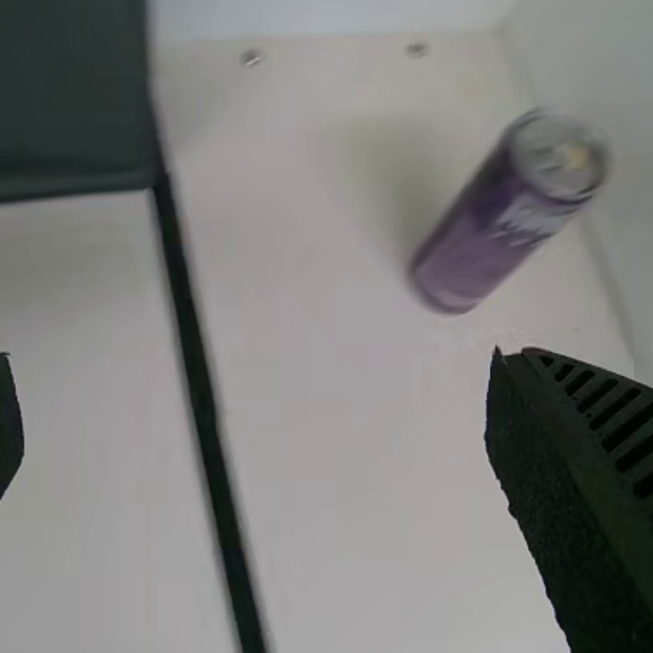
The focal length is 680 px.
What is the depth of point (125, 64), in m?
0.363
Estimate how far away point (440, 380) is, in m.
0.453
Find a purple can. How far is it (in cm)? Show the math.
Location: (489, 238)
Opposite edges: (472, 180), (538, 246)
Size in the image = sqrt((538 - 472)**2 + (246 - 180)**2) = 93 px
True size ~ 5.2 cm
Distance = focal length * true size / size in the image = 680 * 5.2 / 93 = 38.0 cm
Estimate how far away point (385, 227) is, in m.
0.490
